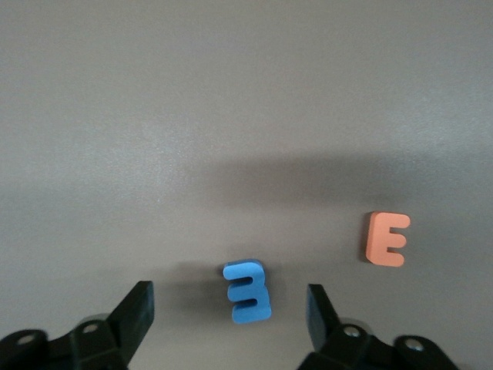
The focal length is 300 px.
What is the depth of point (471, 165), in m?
0.181
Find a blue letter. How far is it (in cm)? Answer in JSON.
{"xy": [248, 291], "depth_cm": 18.0}
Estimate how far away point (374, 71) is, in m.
0.178
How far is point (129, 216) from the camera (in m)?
0.184
